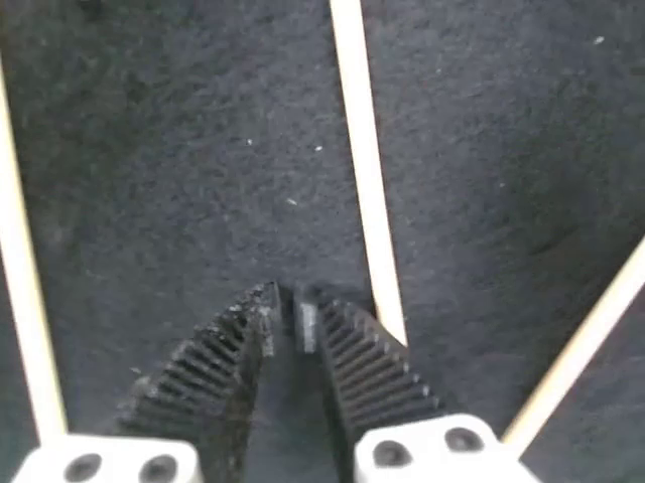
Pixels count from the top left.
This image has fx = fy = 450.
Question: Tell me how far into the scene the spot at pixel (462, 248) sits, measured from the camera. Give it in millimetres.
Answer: 122 mm

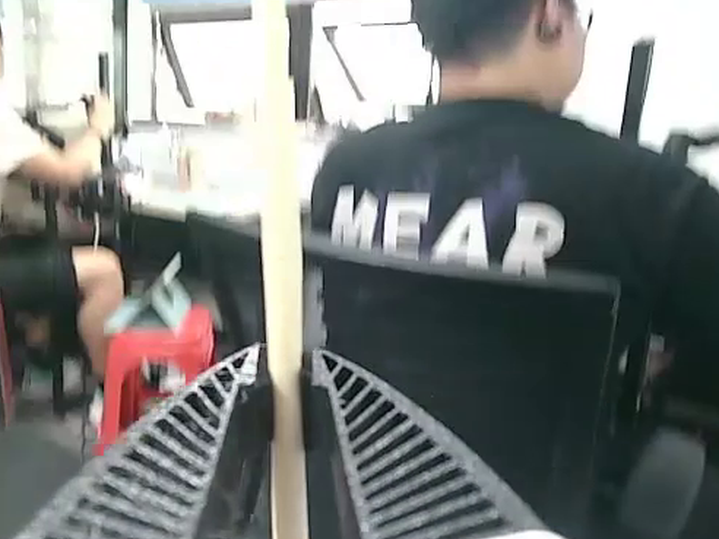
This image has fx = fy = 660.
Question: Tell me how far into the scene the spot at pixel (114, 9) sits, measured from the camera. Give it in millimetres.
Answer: 2698 mm

